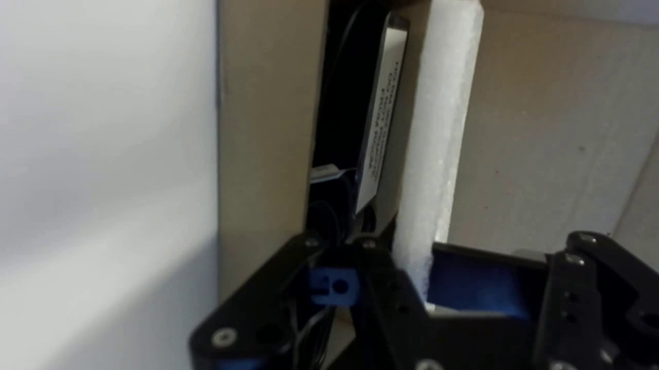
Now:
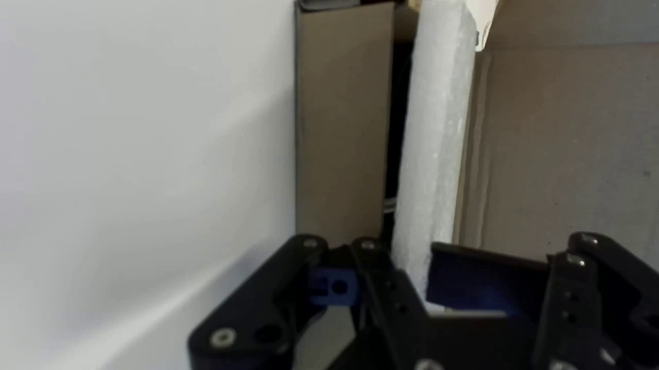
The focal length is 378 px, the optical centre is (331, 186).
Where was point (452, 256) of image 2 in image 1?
on the gripper
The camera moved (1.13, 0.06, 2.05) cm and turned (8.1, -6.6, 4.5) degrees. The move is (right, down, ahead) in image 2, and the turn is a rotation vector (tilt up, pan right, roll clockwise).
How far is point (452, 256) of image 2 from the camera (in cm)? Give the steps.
Same point in image 1: it moves with the camera, so can't triangulate
Depth ≈ 12.7 cm
